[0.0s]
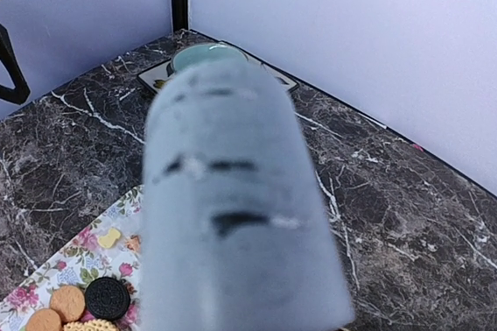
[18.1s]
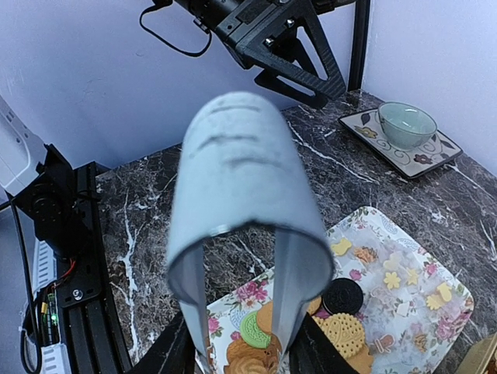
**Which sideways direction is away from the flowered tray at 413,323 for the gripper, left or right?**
left

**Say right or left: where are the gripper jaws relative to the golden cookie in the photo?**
left

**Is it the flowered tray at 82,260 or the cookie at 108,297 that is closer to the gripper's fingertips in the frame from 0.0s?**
the cookie

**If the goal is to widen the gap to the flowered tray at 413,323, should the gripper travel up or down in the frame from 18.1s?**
up

